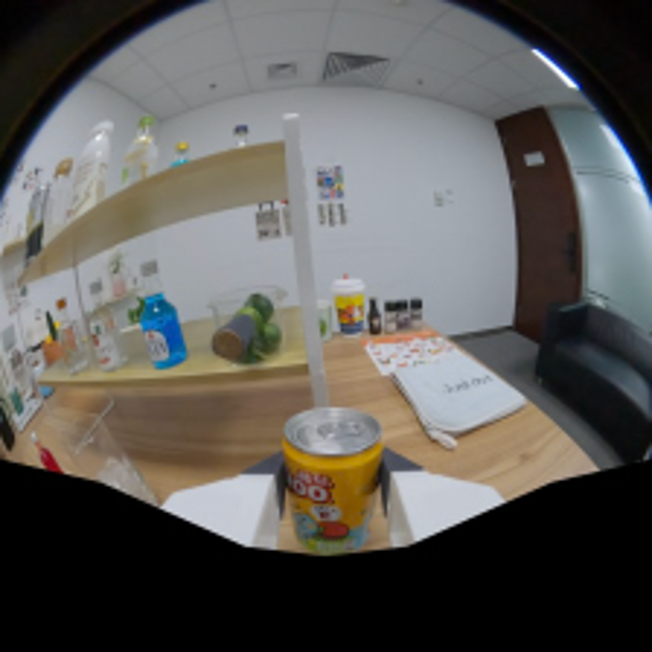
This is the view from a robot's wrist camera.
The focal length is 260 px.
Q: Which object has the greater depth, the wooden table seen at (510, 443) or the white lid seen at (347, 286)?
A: the white lid
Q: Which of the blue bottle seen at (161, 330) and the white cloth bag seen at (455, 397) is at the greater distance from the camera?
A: the white cloth bag
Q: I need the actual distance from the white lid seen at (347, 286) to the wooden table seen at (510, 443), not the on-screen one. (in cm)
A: 49.9 centimetres
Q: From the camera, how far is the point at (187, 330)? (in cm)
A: 31.9 centimetres
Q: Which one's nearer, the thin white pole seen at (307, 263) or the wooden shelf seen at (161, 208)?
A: the thin white pole
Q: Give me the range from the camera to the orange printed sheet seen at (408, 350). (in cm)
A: 55.6 centimetres
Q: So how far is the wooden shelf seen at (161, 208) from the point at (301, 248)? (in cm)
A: 18.7 centimetres
